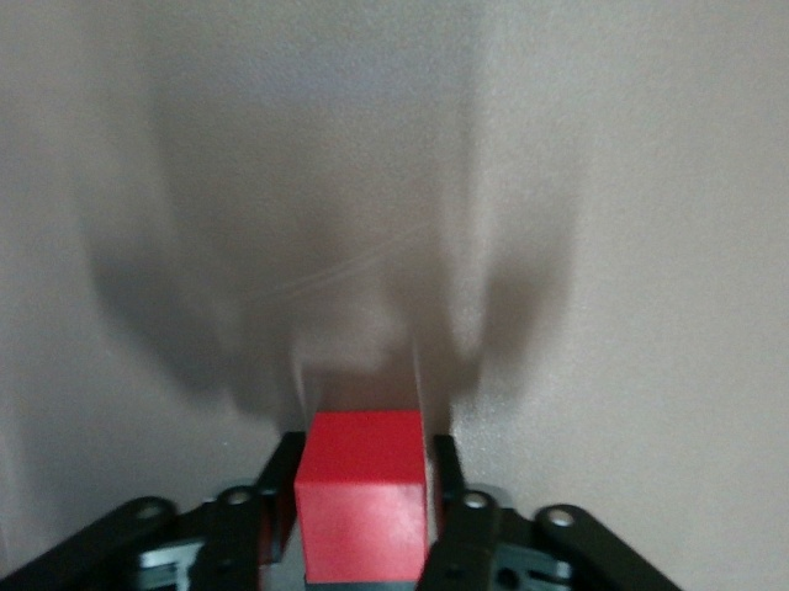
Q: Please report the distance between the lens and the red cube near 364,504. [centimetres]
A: 12.1cm
